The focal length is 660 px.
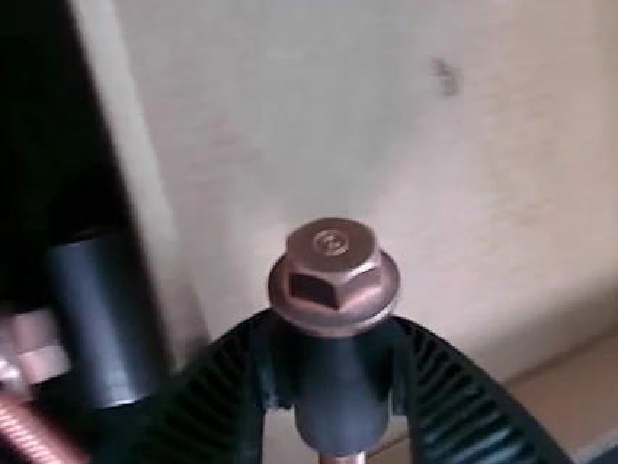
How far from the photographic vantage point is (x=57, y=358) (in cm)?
14.9

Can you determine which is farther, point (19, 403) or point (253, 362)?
point (19, 403)

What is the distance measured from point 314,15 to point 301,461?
121 millimetres

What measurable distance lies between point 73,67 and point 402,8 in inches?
3.39

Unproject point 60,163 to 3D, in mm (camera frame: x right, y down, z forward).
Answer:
(-57, -16, 156)

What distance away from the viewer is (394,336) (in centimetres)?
11.8

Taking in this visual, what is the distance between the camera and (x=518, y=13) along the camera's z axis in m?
0.194

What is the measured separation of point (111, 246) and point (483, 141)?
11.2cm

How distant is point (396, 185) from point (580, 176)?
0.232 ft

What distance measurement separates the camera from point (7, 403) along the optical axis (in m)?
0.150

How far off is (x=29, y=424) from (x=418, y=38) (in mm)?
136

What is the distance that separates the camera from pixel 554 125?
0.205 m

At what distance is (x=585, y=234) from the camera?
21.7 centimetres

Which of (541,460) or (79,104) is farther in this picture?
(79,104)

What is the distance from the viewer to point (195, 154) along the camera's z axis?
16.4cm

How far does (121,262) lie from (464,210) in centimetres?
10.1

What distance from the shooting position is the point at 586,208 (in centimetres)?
21.5

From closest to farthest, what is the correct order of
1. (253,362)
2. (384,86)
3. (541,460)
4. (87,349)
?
(541,460)
(253,362)
(87,349)
(384,86)

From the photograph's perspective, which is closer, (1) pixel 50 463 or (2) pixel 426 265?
(1) pixel 50 463

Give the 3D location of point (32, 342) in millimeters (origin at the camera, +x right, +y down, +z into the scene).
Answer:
(-58, 23, 147)

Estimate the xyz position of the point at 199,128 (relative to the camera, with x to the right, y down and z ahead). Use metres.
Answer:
(-0.027, -0.025, 0.163)

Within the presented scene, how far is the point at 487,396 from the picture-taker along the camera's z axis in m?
0.100

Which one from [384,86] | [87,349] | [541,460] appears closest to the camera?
[541,460]
